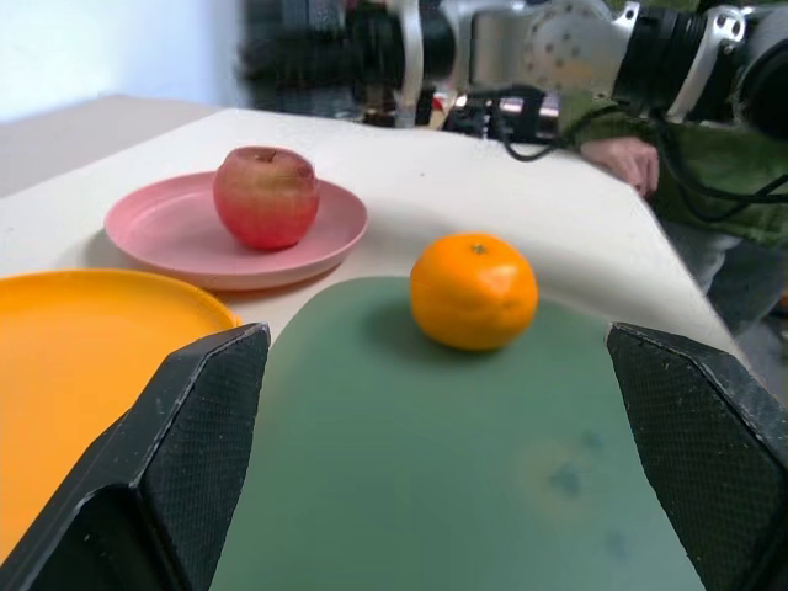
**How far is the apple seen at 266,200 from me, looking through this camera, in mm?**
331mm

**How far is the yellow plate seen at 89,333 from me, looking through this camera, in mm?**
276mm

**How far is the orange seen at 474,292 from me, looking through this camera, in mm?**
265mm

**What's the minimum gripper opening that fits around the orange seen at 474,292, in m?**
0.073m

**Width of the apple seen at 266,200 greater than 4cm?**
yes

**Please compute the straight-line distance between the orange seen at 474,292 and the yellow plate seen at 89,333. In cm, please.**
22.0cm

